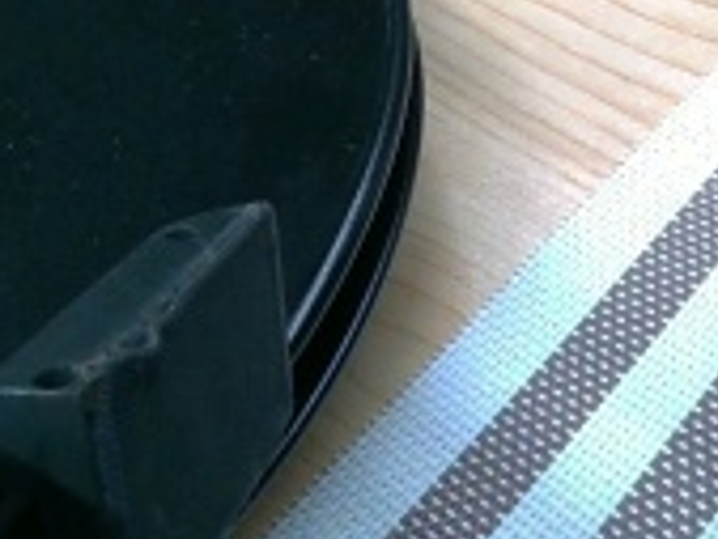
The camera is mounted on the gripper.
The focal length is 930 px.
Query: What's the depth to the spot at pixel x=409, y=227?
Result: It's 165 mm away.
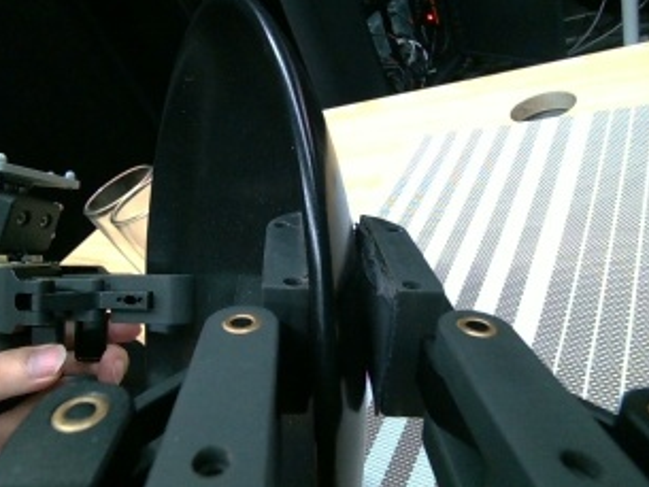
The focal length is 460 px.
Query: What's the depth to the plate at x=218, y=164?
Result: It's 204 mm away.
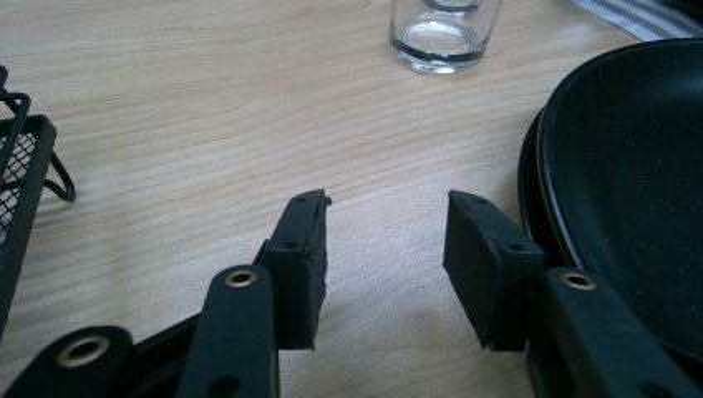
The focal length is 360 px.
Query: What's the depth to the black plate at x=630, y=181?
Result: It's 131 mm away.
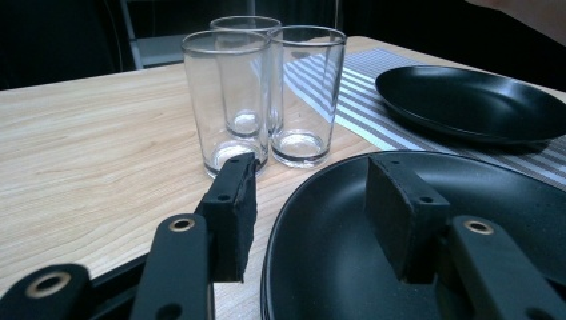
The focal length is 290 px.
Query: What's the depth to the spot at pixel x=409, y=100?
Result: It's 373 mm away.
